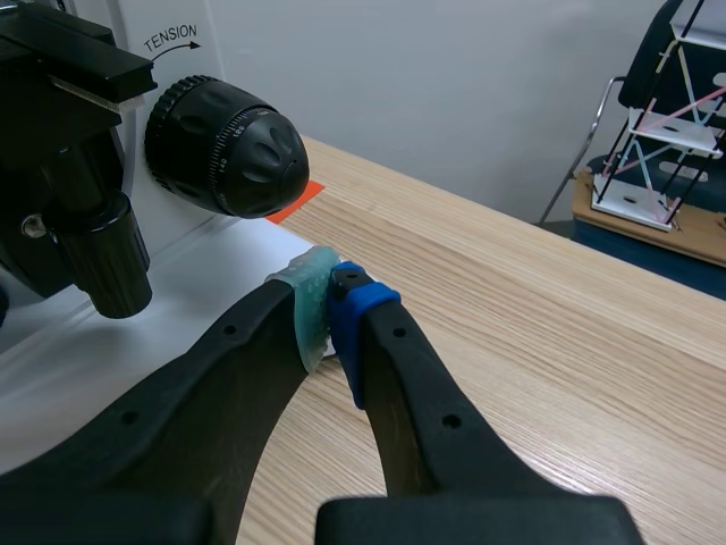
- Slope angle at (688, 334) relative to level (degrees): 0
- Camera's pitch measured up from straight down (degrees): 46
